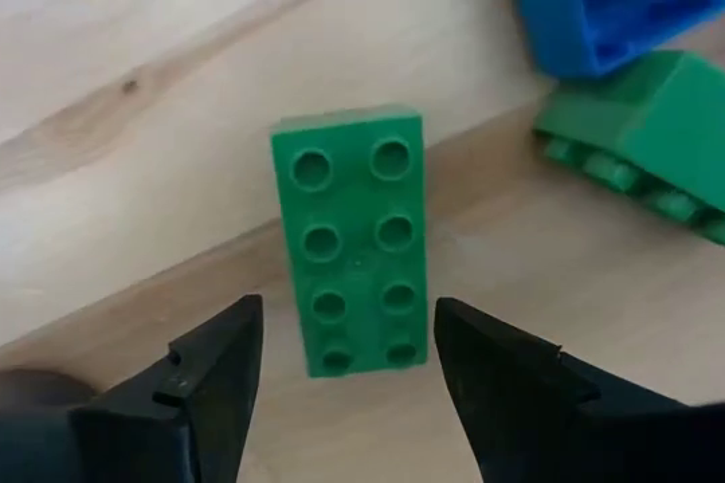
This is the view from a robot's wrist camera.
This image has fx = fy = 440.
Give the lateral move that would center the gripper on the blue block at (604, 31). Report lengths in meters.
right: 0.05 meters

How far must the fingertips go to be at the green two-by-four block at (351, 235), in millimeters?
about 24 millimeters

